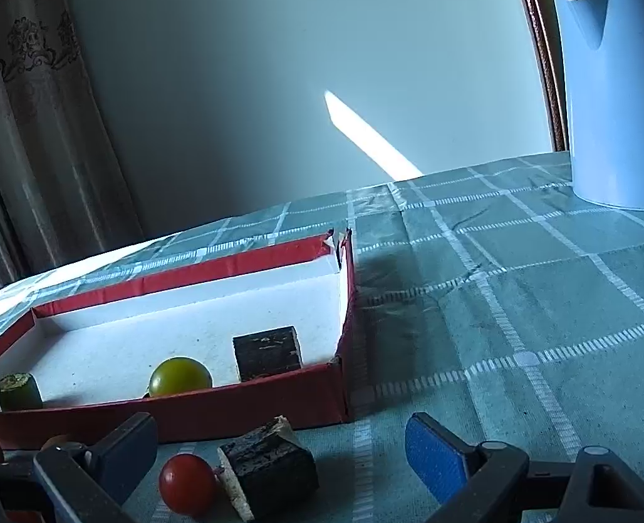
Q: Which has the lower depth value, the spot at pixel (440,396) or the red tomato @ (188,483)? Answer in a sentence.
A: The red tomato @ (188,483) is nearer the lens.
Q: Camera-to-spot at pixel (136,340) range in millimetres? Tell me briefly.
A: 346 millimetres, roughly.
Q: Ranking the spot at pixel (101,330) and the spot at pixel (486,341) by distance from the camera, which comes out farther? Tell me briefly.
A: Farther: the spot at pixel (101,330)
